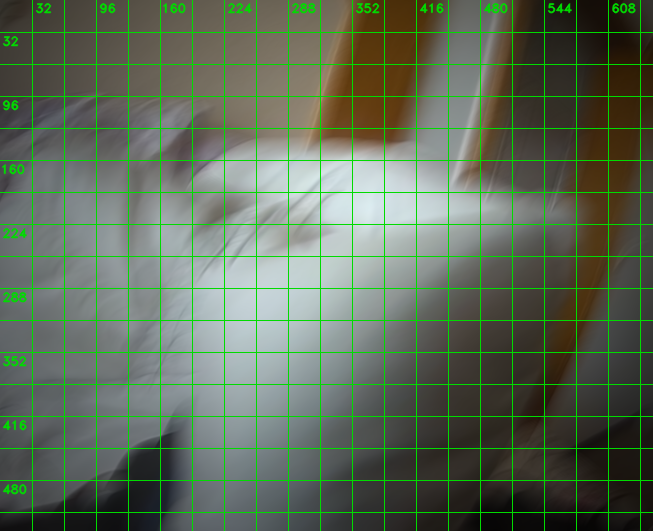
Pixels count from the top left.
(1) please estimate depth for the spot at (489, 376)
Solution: 6.9 centimetres.
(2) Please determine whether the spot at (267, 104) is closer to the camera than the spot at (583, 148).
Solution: Yes.
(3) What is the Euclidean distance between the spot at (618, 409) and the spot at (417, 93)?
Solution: 280.3 centimetres.
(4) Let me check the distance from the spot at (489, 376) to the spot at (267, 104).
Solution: 62.5 centimetres.
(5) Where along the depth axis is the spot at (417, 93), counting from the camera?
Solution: 73.7 centimetres.
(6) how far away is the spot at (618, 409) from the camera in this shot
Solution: 234.4 centimetres.
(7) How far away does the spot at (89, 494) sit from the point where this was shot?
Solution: 6.3 centimetres.
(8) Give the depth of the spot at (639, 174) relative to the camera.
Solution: 136.0 centimetres.
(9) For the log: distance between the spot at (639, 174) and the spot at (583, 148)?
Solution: 27.2 centimetres.
